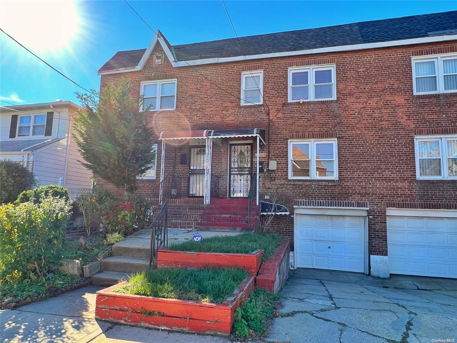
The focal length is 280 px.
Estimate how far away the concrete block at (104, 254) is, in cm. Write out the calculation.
Opposite edges: (97, 258), (111, 249)
Real span ≈ 38.7 cm
Apparent span = √((111 - 97)² + (258 - 249)²) = 17 px
Depth = focal length × real span / apparent span = 280 × 38.7 / 17 = 637.4 cm
